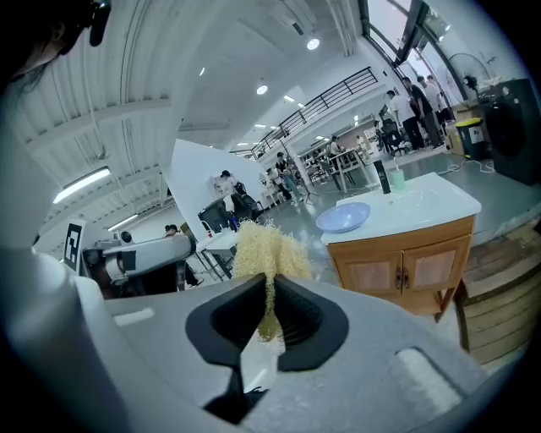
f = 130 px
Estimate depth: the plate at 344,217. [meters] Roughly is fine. Looks like 0.56 meters.
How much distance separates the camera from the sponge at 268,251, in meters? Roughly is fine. Estimated at 0.11 meters.
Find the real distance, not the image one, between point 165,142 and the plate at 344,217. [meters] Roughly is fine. 2.70 meters or so.
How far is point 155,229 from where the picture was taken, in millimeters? 3745 millimeters.
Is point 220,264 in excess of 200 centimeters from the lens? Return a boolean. false
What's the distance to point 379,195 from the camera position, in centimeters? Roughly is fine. 53 centimeters or so.
